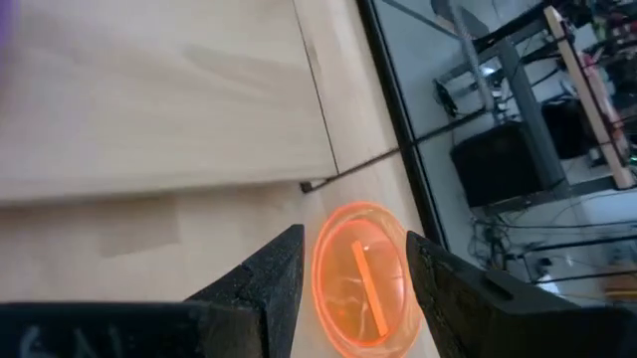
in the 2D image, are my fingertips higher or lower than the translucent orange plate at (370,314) Higher.
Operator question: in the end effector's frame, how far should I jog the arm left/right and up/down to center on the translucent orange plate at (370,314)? Right: 3.6 cm / down: 17.4 cm.
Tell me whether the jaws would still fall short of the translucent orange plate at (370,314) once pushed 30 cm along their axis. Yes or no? No.
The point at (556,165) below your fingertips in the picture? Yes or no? No.
